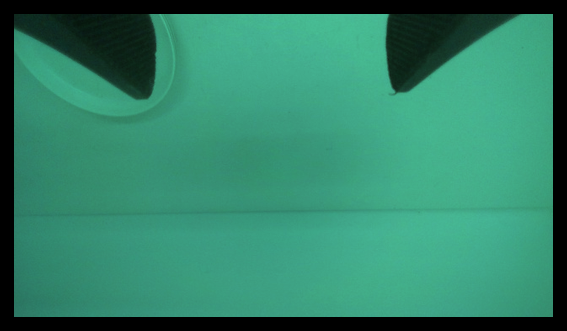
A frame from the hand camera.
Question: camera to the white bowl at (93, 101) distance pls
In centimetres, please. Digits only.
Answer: 50.8

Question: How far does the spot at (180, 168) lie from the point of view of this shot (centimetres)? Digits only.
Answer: 57.9

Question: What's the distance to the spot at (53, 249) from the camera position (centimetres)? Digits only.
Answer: 62.9

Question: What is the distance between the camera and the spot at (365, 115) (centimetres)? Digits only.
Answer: 47.5

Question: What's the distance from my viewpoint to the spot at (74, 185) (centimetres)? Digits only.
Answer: 63.8

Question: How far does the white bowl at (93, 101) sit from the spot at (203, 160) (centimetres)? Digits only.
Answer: 16.4

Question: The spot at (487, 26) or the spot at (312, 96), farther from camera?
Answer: spot at (312, 96)

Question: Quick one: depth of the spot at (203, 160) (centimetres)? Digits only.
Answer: 56.1

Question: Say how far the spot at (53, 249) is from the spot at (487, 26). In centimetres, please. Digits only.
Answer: 71.0

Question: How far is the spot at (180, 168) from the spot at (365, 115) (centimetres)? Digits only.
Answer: 28.7

